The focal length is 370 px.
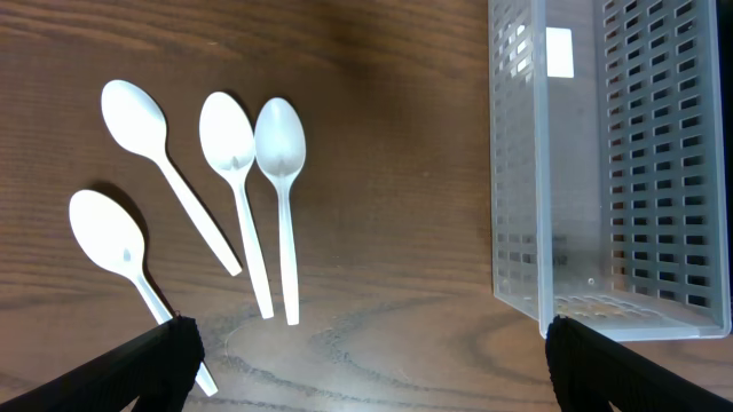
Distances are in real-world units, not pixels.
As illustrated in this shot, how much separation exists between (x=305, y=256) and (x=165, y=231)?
0.103m

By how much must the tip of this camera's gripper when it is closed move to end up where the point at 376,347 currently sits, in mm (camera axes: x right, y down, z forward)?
(4, 77, 196)

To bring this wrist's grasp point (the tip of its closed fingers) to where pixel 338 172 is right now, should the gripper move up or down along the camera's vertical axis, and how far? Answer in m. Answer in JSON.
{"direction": "up", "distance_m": 0.061}

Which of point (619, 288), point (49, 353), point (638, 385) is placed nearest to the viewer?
point (638, 385)

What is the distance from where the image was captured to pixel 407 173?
0.304 m

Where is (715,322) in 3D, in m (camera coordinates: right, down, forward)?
(0.218, 0.074, 0.234)

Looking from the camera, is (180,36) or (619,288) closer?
(180,36)

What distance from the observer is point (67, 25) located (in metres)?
0.269

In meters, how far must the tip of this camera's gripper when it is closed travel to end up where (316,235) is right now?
0.199

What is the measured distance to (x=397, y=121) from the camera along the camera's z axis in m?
0.306

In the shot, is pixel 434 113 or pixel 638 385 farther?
pixel 434 113

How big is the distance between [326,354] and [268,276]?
0.075 meters

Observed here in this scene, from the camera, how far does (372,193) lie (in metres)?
0.299

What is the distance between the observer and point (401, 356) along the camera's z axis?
29.4cm

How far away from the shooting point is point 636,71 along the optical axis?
0.977 feet

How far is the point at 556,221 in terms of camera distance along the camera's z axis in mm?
322

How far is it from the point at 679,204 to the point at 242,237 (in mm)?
315

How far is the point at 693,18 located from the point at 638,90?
55 mm

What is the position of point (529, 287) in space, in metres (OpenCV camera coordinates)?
(0.102, 0.053, 0.242)

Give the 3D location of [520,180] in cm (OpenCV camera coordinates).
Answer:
(10.2, -1.8, 25.7)

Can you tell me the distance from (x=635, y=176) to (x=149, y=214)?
1.227 feet

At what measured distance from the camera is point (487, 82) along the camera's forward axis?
1.052 ft

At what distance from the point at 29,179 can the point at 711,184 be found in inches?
18.18

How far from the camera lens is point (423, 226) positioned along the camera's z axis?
0.996 feet

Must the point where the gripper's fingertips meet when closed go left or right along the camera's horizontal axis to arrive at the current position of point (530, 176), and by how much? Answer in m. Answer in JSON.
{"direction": "right", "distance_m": 0.103}

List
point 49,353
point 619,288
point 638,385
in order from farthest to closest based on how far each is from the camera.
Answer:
1. point 619,288
2. point 49,353
3. point 638,385

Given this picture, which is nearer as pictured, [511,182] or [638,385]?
[638,385]
